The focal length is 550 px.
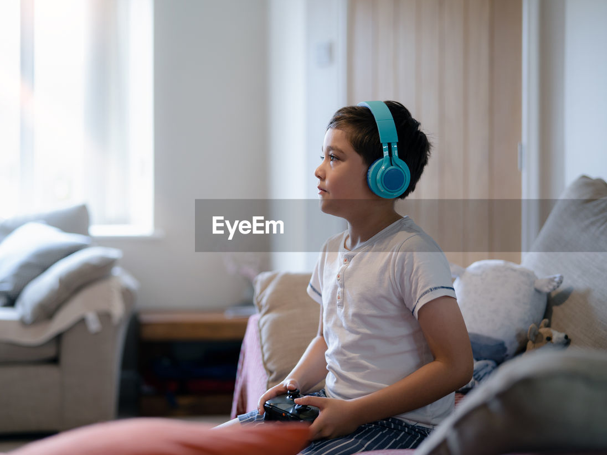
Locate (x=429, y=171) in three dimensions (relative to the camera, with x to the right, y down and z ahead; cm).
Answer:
(55, -24, 241)

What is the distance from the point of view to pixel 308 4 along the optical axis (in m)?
2.55

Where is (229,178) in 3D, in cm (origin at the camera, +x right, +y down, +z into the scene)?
(-46, -31, 346)

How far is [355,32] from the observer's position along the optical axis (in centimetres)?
242

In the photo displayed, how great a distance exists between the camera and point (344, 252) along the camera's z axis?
1083 millimetres

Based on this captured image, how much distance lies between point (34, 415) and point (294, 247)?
1341 millimetres

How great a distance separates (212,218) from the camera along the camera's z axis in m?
3.62

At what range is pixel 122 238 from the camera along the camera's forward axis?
3.36m

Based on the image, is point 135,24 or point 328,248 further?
point 135,24

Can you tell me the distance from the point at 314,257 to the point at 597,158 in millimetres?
1163

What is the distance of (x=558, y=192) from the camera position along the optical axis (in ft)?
7.37

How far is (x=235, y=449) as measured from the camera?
51 centimetres

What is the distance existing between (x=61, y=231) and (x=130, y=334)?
28.2 inches

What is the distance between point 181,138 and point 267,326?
2.19 metres

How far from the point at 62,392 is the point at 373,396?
1.85 m

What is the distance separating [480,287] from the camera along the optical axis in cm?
135

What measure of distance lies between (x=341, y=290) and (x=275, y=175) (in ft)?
7.36

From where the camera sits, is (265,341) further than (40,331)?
No

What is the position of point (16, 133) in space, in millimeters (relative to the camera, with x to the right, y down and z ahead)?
(-1799, -589, 3461)

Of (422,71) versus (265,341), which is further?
(422,71)

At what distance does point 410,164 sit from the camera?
41.5 inches

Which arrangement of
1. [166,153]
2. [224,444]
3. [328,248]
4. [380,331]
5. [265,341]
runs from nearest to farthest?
[224,444] < [380,331] < [328,248] < [265,341] < [166,153]

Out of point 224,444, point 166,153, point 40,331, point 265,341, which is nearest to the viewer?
point 224,444
